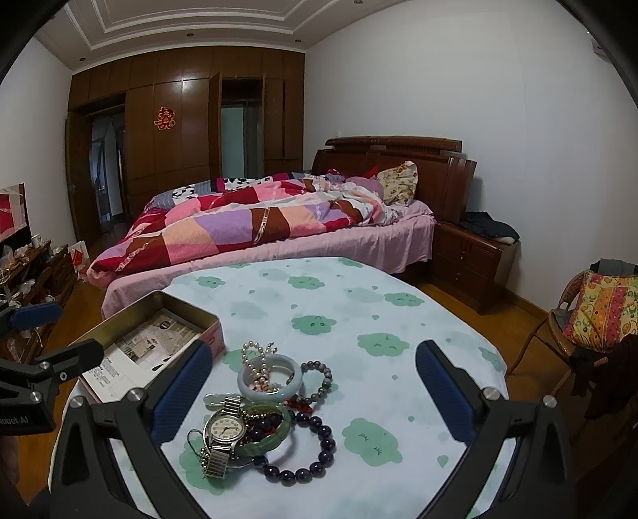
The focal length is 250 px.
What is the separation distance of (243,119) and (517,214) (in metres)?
4.137

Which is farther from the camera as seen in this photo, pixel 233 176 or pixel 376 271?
pixel 233 176

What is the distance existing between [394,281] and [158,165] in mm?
3385

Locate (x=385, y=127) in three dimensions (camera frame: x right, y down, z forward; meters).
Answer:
(0.758, -1.475, 2.085)

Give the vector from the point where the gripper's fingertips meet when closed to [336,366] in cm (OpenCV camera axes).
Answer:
(3.1, 8.2, 16.3)

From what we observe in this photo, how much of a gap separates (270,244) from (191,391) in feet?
3.382

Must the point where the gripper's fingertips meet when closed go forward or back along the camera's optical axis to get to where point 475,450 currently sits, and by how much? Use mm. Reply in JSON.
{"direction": "back", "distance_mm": 90}

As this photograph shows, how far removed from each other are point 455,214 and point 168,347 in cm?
178.5

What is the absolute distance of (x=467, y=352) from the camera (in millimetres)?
280

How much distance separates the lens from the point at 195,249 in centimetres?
92.3

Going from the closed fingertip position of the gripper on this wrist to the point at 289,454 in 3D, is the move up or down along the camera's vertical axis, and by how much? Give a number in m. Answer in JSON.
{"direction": "down", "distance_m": 0.136}

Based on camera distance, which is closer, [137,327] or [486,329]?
[137,327]

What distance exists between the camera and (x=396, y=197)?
1643 mm

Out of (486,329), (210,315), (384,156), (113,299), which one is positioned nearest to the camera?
(210,315)

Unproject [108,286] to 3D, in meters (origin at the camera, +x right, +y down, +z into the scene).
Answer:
(-0.850, 0.058, 0.764)

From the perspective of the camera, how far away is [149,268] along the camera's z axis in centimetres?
83.0

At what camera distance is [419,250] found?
1514 mm

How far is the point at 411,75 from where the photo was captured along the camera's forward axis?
1.587 metres

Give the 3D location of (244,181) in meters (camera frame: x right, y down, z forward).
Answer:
(-0.661, -0.898, 2.235)

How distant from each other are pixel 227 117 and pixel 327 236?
357.4 centimetres

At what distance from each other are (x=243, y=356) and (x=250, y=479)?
0.142 meters

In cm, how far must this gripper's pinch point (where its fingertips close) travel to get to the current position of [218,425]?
14.4

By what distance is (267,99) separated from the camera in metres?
2.860

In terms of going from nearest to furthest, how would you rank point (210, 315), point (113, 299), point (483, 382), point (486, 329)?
point (483, 382), point (210, 315), point (113, 299), point (486, 329)

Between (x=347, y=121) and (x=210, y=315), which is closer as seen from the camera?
(x=210, y=315)

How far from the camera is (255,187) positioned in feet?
4.525

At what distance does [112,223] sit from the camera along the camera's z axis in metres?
3.327
